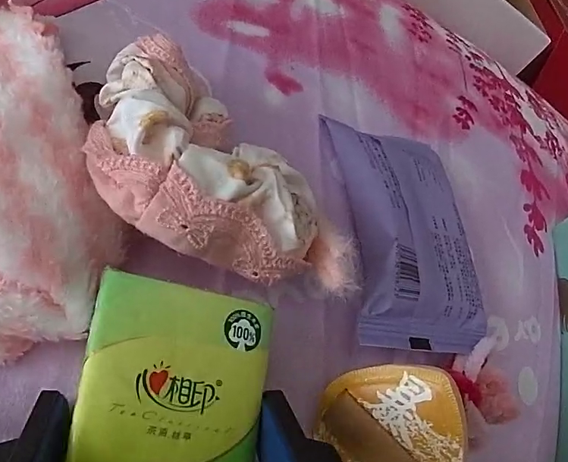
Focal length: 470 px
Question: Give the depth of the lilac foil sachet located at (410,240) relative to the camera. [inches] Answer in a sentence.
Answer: The lilac foil sachet located at (410,240) is at a depth of 6.5 inches.

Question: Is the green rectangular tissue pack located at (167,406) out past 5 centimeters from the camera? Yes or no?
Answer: yes

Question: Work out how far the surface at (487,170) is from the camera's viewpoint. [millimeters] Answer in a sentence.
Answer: The surface at (487,170) is at a depth of 250 millimeters.

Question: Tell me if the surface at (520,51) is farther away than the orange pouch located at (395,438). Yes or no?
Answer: yes

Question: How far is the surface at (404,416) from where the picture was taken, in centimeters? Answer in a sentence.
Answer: The distance between the lens and the surface at (404,416) is 12.2 centimeters.

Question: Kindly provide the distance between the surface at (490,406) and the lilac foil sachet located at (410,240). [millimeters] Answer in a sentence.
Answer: Between the surface at (490,406) and the lilac foil sachet located at (410,240), the distance is 68 millimeters.

